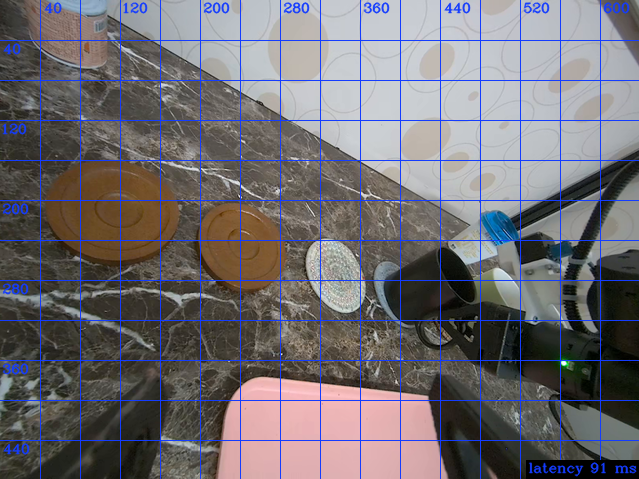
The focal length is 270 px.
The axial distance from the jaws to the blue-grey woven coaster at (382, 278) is 29.9 centimeters.
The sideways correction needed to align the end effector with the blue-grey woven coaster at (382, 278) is 13.7 centimeters right.
